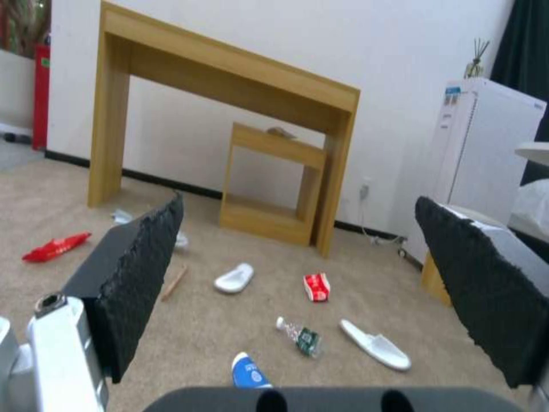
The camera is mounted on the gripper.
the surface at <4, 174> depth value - 60.0 in
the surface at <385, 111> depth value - 88.9 in
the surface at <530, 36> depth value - 92.5 in
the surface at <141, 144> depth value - 80.3 in
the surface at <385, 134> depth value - 90.4 in
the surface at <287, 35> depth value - 80.6 in
